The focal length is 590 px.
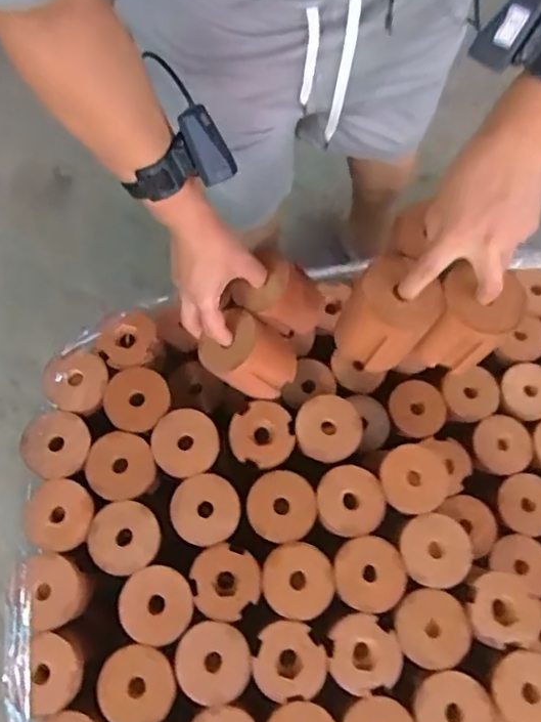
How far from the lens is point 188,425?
27.88 inches

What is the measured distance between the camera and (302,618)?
0.65 m

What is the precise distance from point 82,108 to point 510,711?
698 mm

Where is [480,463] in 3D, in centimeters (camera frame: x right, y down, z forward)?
(27.3, 13.2, 79.8)

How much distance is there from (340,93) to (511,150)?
10.16 inches

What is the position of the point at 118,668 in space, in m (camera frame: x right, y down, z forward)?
(-0.158, 0.317, 0.628)

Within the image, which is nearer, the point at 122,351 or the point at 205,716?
the point at 205,716

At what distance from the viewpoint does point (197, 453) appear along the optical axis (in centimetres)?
69.8

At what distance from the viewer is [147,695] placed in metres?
0.62

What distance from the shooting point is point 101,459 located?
0.68 metres

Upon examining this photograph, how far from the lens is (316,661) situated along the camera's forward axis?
64.2cm

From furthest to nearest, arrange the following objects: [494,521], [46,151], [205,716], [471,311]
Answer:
1. [46,151]
2. [494,521]
3. [205,716]
4. [471,311]

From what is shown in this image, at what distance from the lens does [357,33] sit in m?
0.59

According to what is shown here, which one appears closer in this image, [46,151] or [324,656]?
[324,656]

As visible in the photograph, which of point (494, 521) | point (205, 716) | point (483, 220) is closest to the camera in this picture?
point (483, 220)

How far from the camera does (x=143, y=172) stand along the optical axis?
1.723 feet

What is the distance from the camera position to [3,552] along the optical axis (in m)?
1.11

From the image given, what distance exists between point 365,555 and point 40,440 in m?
0.39

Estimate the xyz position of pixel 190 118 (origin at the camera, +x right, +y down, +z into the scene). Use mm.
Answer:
(-71, -216, 515)

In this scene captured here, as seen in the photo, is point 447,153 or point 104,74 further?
point 447,153

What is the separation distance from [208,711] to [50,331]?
2.618ft

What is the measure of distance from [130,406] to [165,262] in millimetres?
546

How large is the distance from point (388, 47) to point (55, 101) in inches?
16.04
